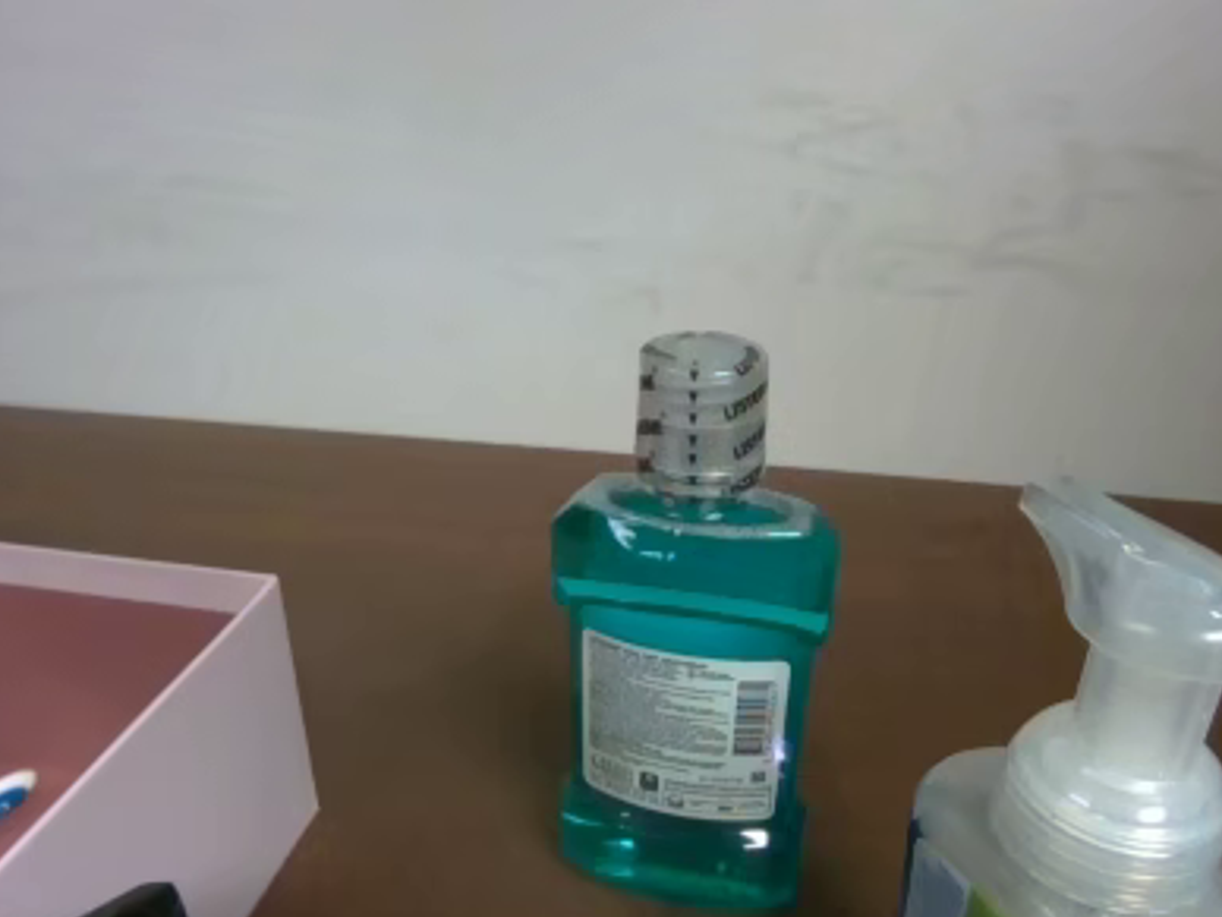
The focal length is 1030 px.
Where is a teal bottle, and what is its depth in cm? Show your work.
Pixel: (700, 556)
Edge pixels: (560, 600), (822, 634)
Apparent size = sqrt((822 - 560)^2 + (634 - 600)^2) = 264 px
Actual size: about 7.1 cm
Distance from the camera = focal length * actual size / apparent size = 1030 * 7.1 / 264 = 27.7 cm
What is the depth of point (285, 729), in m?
0.315
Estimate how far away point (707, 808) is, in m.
0.299
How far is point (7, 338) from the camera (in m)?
0.638
